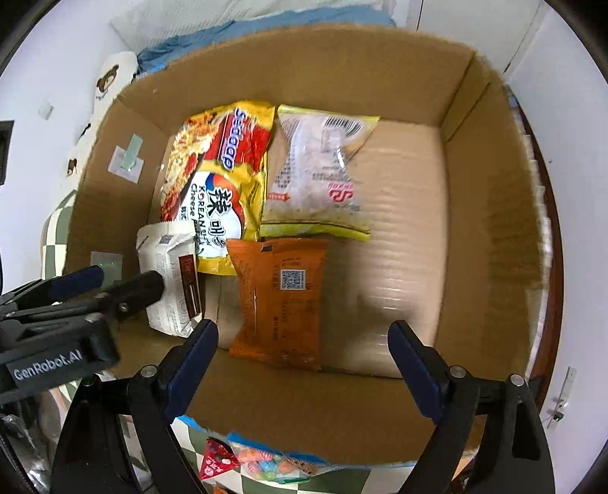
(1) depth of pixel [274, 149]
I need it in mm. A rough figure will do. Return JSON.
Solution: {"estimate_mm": 214}
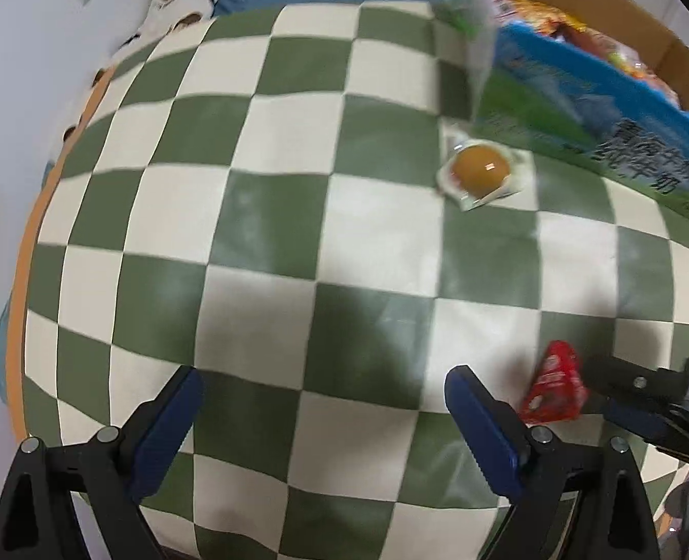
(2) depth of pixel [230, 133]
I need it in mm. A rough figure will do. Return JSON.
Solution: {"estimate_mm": 191}
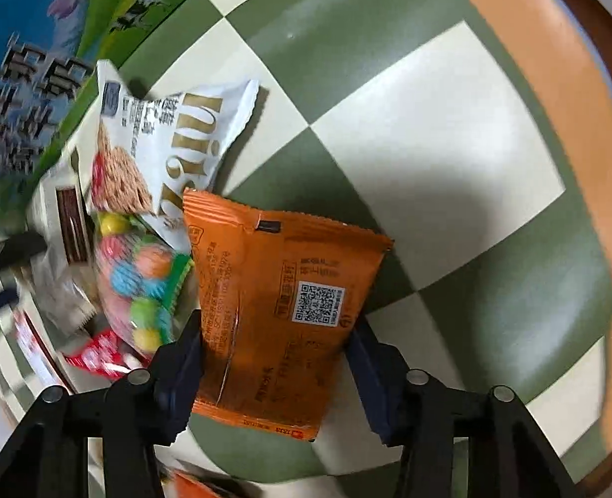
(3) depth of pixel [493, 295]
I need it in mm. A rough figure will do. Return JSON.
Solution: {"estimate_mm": 94}
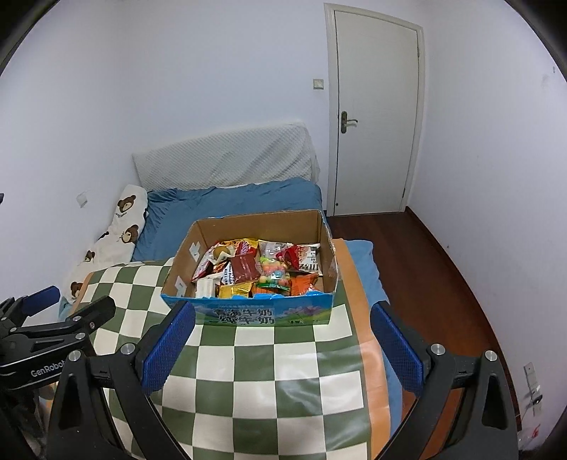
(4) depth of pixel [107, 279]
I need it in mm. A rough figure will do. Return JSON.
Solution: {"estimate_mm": 522}
